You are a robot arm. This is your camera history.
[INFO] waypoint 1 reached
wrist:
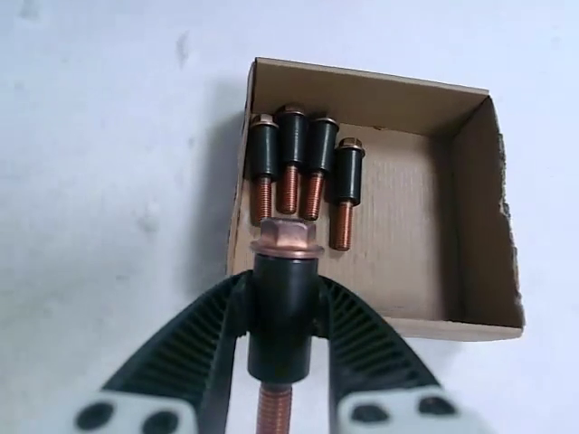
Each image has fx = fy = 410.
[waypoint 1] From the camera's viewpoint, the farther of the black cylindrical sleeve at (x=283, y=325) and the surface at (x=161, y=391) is the black cylindrical sleeve at (x=283, y=325).
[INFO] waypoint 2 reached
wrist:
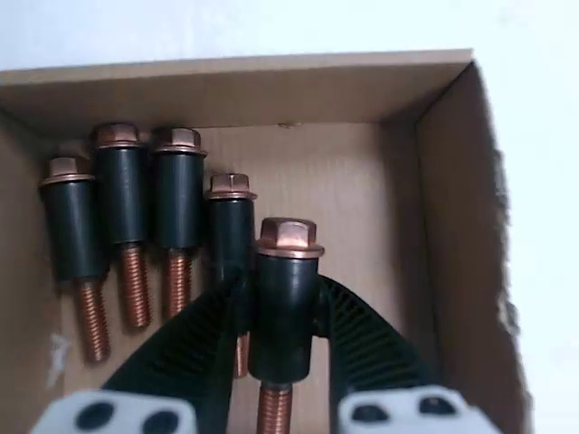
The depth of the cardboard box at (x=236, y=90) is 5.2 inches.
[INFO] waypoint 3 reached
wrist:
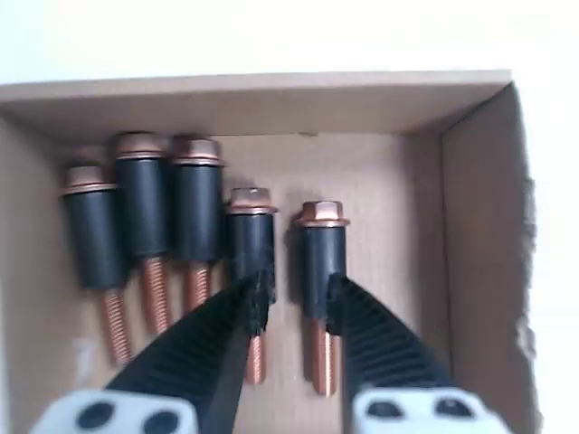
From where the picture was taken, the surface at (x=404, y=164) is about 6.6 inches away.
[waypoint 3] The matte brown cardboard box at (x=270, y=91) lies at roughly 4.7 inches from the camera.
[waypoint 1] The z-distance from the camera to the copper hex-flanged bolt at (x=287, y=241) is 4.6 inches.
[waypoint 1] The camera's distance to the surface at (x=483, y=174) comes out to 10.2 inches.
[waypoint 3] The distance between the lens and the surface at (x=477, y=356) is 6.0 inches.
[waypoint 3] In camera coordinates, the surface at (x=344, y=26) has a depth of 6.6 inches.
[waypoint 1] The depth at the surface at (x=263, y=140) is 10.1 inches.
